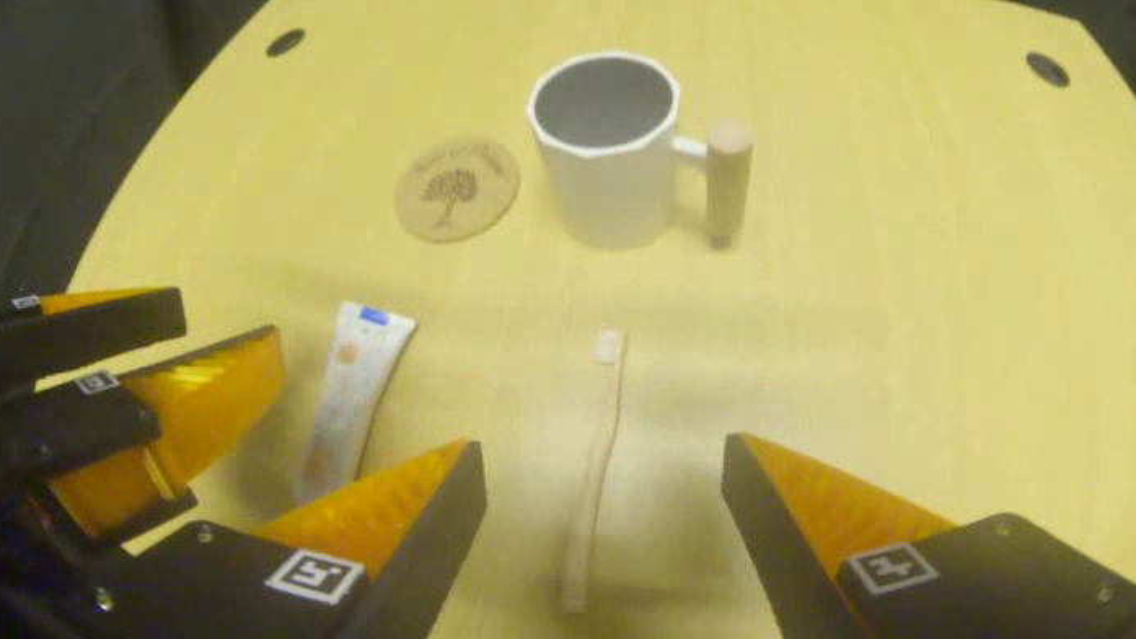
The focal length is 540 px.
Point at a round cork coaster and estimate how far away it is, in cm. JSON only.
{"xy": [457, 186], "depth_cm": 33.7}
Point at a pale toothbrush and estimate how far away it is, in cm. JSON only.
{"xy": [600, 452], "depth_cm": 24.3}
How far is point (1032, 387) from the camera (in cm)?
22.4
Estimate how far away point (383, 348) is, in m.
0.275
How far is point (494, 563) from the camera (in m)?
0.217
